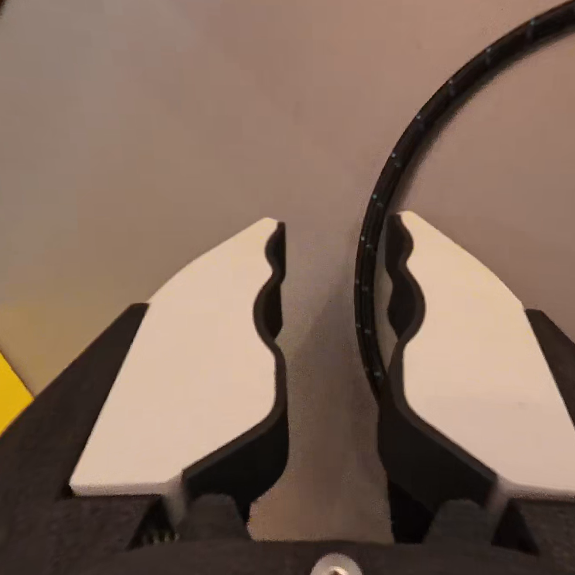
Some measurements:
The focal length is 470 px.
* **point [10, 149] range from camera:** 0.24 m
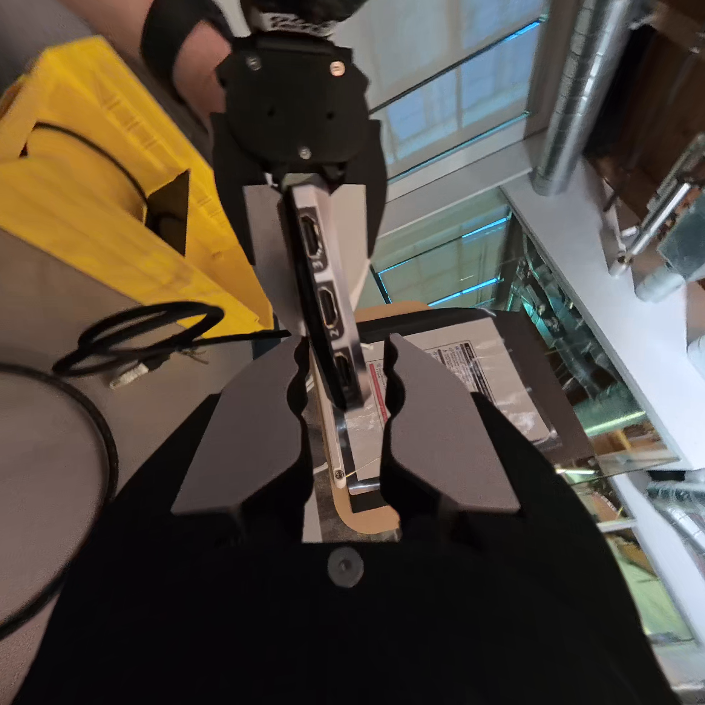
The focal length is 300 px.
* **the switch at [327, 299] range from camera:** 0.13 m
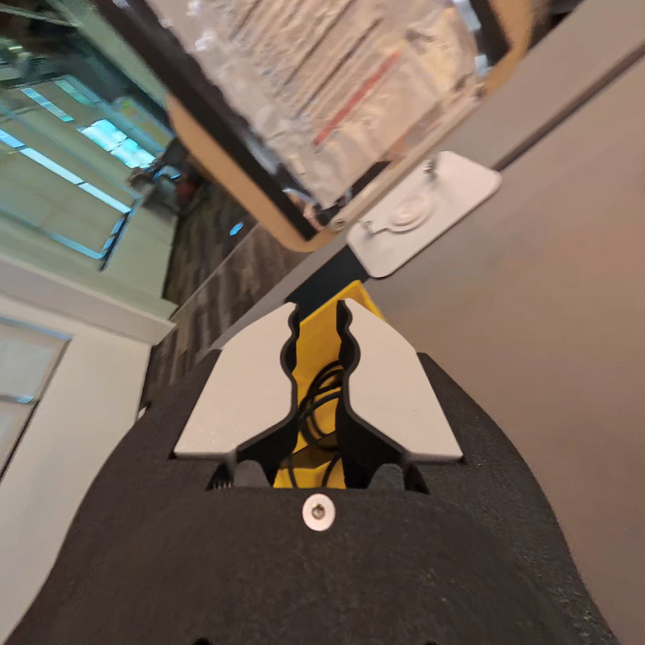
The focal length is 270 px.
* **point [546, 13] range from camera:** 1.44 m
